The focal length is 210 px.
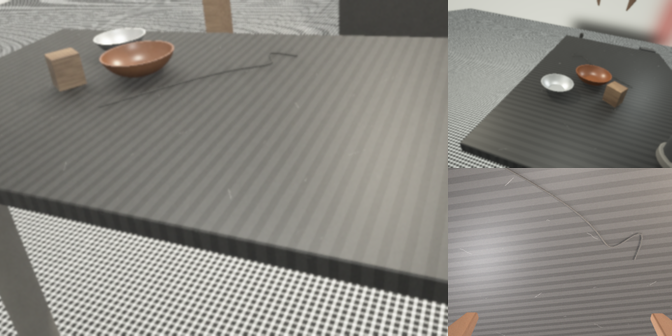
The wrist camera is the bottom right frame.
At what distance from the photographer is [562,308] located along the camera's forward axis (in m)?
0.503

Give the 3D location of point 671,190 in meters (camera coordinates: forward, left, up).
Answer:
(0.359, -0.192, 0.105)

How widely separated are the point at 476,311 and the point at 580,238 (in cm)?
31.7

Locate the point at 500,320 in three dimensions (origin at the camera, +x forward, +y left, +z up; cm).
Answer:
(52.5, 15.0, -17.2)

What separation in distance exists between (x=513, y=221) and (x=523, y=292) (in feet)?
0.567

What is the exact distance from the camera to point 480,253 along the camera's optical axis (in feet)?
1.393

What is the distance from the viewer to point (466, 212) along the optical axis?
380mm

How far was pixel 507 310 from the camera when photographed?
0.507 m

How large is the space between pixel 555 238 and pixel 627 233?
140 mm

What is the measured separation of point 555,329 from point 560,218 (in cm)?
30.7

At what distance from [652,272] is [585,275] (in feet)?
0.470

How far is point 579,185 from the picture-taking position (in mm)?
355

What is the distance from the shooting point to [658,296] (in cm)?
48.1

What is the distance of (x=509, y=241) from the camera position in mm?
410

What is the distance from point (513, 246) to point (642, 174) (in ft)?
0.879

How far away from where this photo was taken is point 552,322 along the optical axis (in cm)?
52.7

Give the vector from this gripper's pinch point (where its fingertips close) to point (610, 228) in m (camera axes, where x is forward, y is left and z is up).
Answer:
(0.268, -0.093, 0.083)

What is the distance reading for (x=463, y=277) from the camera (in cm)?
45.6

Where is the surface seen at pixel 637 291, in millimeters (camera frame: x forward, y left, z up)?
(474, -175, -89)
